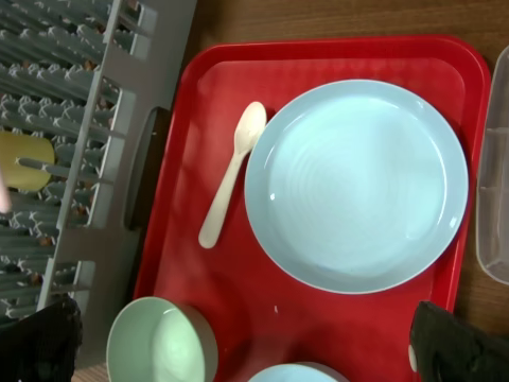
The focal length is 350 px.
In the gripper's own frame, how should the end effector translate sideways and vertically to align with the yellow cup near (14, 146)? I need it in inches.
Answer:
11.1 inches to the left and 2.1 inches down.
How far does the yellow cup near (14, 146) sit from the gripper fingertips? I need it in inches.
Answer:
Roughly 17.0 inches.
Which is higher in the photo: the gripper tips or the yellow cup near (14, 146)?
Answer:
The yellow cup near (14, 146).
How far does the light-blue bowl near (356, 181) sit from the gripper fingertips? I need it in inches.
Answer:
Roughly 9.1 inches.
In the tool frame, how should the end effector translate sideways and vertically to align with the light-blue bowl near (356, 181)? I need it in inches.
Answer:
3.8 inches to the right and 1.9 inches down.
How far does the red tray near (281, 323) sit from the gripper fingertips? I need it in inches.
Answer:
Roughly 9.6 inches.
